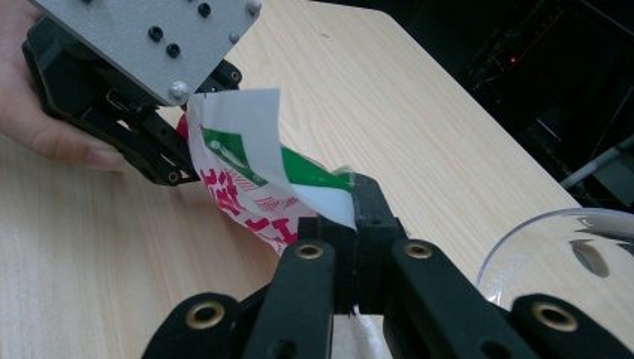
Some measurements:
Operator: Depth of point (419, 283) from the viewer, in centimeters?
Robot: about 6.2 centimeters
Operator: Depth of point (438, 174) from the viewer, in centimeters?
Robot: about 38.3 centimeters
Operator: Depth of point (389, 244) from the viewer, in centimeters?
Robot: about 8.0 centimeters
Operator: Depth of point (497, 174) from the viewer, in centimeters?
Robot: about 42.7 centimeters
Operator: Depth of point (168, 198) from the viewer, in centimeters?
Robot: about 24.7 centimeters
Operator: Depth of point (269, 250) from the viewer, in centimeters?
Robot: about 24.9 centimeters
